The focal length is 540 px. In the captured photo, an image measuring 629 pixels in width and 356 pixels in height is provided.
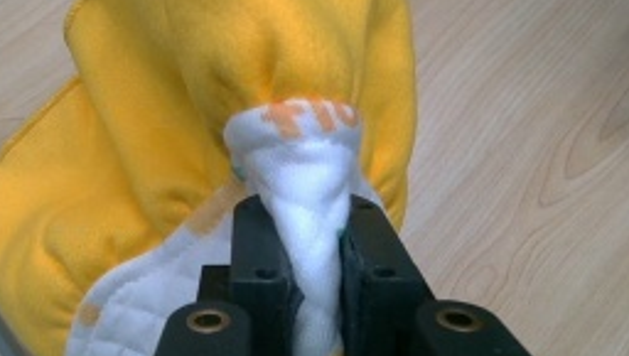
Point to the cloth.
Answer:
(244, 72)

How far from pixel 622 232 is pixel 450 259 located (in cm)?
10.5

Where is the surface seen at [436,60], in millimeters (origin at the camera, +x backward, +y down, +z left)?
(-383, -80, -81)

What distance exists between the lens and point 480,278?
1.029ft

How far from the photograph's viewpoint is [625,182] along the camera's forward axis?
352 millimetres

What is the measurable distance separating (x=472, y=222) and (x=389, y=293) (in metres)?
0.27

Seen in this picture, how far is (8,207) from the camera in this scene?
0.16 meters

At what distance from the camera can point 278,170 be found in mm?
91

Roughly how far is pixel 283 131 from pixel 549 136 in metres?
0.31

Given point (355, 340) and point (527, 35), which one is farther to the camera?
point (527, 35)

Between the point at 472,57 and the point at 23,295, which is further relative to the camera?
the point at 472,57

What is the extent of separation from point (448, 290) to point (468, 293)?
0.01 meters

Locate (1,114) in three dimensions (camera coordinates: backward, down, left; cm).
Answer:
(-33.2, -4.3, 20.8)

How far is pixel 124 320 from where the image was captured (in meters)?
0.12

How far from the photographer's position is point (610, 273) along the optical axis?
1.059ft

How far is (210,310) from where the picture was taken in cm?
7.2

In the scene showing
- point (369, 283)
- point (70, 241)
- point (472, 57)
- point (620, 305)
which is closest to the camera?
point (369, 283)

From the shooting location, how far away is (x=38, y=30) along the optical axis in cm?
36.7
